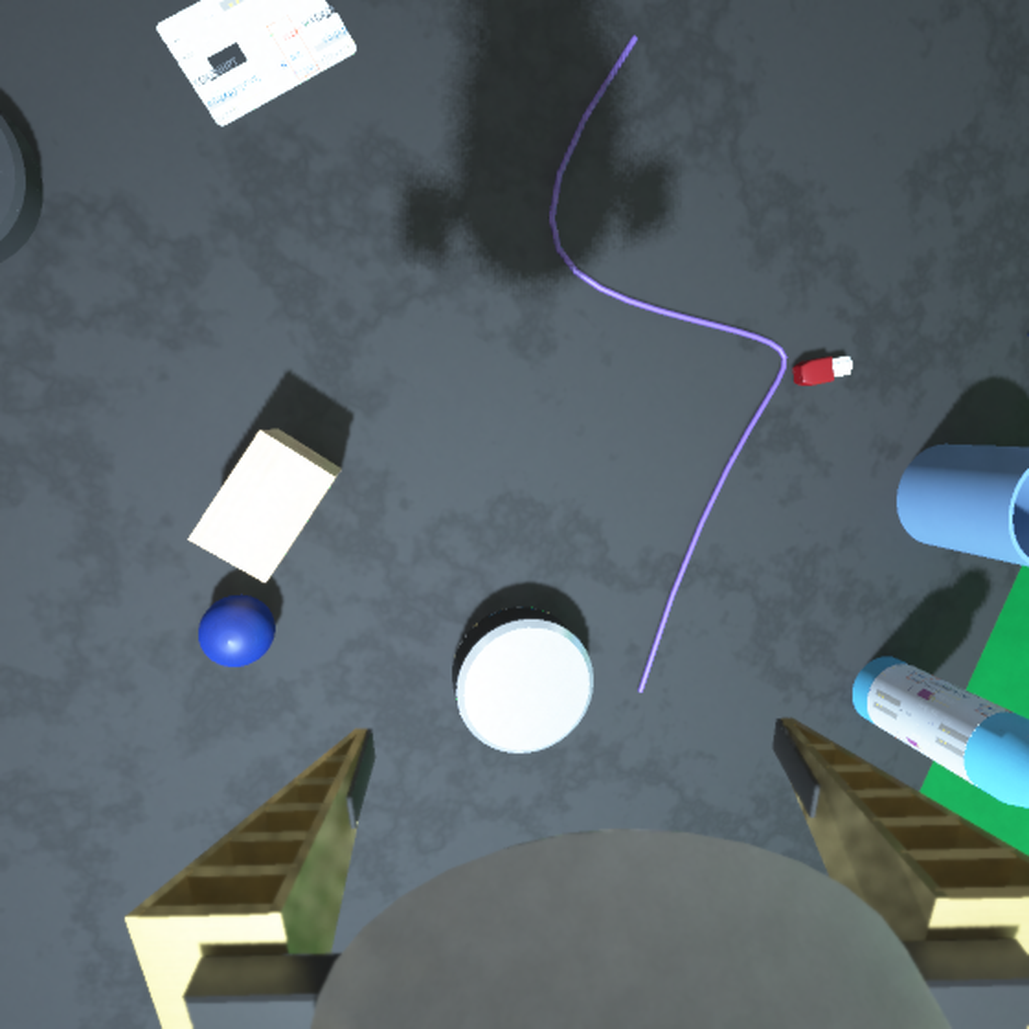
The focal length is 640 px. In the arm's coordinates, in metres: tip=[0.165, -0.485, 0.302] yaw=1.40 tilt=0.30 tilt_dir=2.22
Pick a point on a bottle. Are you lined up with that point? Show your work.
Bottle: pixel (949, 726)
Where the gripper would land: (444, 528)
Offset right in the image ~ 0.299 m
Offset up in the image ~ -0.129 m
Image right, in the arm's axes = (cos(yaw), sin(yaw)) = (cos(1.40), sin(1.40)) = (0.170, 0.985)
Image up, in the arm's axes = (-sin(yaw), cos(yaw)) = (-0.985, 0.170)
Move = offset right * image right + offset up * image up = 0.299 * (0.170, 0.985) + (-0.129) * (-0.985, 0.170) = (0.178, 0.273) m
Target = tip + move = (0.165, -0.485) + (0.178, 0.273) = (0.343, -0.212) m
Distance to move = sqrt(0.178**2 + 0.273**2) = 0.326 m
Lined up (within 0.02 m)? 0.326 >= 0.02, so no
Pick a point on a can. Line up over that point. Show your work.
Can: pixel (520, 680)
Where the gripper would land: (444, 528)
Offset right in the image ~ 0.039 m
Offset up in the image ~ -0.089 m
Image right, in the arm's axes = (cos(yaw), sin(yaw)) = (cos(1.40), sin(1.40)) = (0.170, 0.985)
Image up, in the arm's axes = (-sin(yaw), cos(yaw)) = (-0.985, 0.170)
Move = offset right * image right + offset up * image up = 0.039 * (0.170, 0.985) + (-0.089) * (-0.985, 0.170) = (0.094, 0.023) m
Target = tip + move = (0.165, -0.485) + (0.094, 0.023) = (0.259, -0.462) m
Distance to move = sqrt(0.094**2 + 0.023**2) = 0.097 m
Lined up already (within 0.02 m)? 0.097 >= 0.02, so no
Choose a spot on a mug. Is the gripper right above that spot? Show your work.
Mug: pixel (969, 500)
Where the gripper would land: (444, 528)
Offset right in the image ~ 0.325 m
Offset up in the image ~ 0.008 m
Image right, in the arm's axes = (cos(yaw), sin(yaw)) = (cos(1.40), sin(1.40)) = (0.170, 0.985)
Image up, in the arm's axes = (-sin(yaw), cos(yaw)) = (-0.985, 0.170)
Move = offset right * image right + offset up * image up = 0.325 * (0.170, 0.985) + 0.008 * (-0.985, 0.170) = (0.047, 0.321) m
Target = tip + move = (0.165, -0.485) + (0.047, 0.321) = (0.212, -0.164) m
Distance to move = sqrt(0.047**2 + 0.321**2) = 0.324 m
Lined up (within 0.02 m)? 0.324 >= 0.02, so no
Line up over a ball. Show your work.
Ball: pixel (236, 631)
Where the gripper would land: (444, 528)
Offset right in the image ~ -0.116 m
Offset up in the image ~ -0.042 m
Image right, in the arm's axes = (cos(yaw), sin(yaw)) = (cos(1.40), sin(1.40)) = (0.170, 0.985)
Image up, in the arm's axes = (-sin(yaw), cos(yaw)) = (-0.985, 0.170)
Move = offset right * image right + offset up * image up = -0.116 * (0.170, 0.985) + (-0.042) * (-0.985, 0.170) = (0.022, -0.121) m
Target = tip + move = (0.165, -0.485) + (0.022, -0.121) = (0.187, -0.606) m
Distance to move = sqrt(0.022**2 + (-0.121)**2) = 0.123 m
Lined up already (within 0.02 m)? 0.123 >= 0.02, so no
